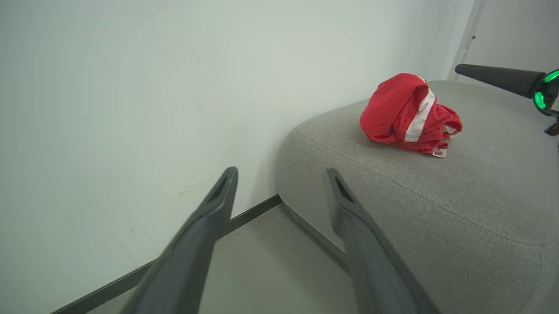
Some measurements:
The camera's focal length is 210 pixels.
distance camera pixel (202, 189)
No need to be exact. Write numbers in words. fifty-three centimetres
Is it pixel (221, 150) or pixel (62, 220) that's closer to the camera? pixel (62, 220)
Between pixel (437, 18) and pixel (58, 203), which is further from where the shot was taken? pixel (437, 18)
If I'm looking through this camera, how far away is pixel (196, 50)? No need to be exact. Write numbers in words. thirty-eight centimetres
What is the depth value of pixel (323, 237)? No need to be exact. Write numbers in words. fifty-three centimetres
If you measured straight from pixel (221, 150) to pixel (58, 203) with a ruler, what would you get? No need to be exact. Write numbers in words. thirty centimetres
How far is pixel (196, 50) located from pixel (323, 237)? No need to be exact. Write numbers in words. fifty centimetres
